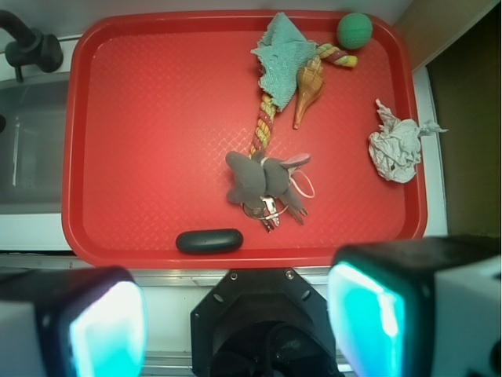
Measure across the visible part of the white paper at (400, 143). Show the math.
Physical size ~ 7.3 cm
Opposite edges: (386, 180), (410, 118)
Size in pixels = sqrt((410 - 386)**2 + (180 - 118)**2) = 66 px
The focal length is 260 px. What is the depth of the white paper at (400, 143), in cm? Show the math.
Depth = focal length * physical size / size in pixels = 260 * 7.3 / 66 = 28.8 cm
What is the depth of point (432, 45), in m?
0.26
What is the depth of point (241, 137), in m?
0.30
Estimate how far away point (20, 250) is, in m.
0.29
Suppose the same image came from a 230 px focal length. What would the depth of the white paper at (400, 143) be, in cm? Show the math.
Depth = focal length * physical size / size in pixels = 230 * 7.3 / 66 = 25.4 cm
